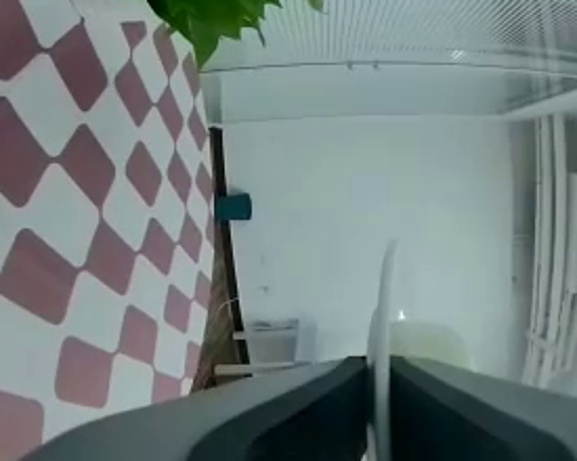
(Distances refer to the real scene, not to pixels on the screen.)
distance from the spot at pixel (458, 223) to the spot at pixel (492, 120): 0.90 m.
deeper object, the spot at pixel (372, 105) vs the spot at pixel (259, 80): The spot at pixel (372, 105).
the spot at pixel (468, 193) depth estimate: 2.26 m.
camera-to-spot at pixel (458, 223) distance: 2.33 m.
depth reading for the spot at pixel (458, 315): 2.51 m.
straight-line distance the spot at pixel (372, 105) to the spot at pixel (458, 315): 1.97 m.
camera-to-spot at pixel (307, 193) distance: 2.42 m.
